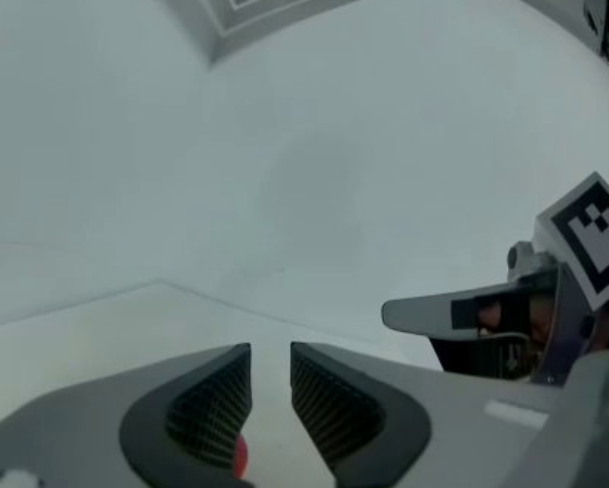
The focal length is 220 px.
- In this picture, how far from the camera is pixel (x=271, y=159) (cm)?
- about 65.6 centimetres
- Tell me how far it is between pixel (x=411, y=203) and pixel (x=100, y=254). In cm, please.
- about 84.2 centimetres
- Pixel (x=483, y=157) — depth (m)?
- about 0.616 metres
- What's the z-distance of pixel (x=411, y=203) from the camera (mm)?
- about 635 millimetres
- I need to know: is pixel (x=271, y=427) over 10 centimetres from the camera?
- yes
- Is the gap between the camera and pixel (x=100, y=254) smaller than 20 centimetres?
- no
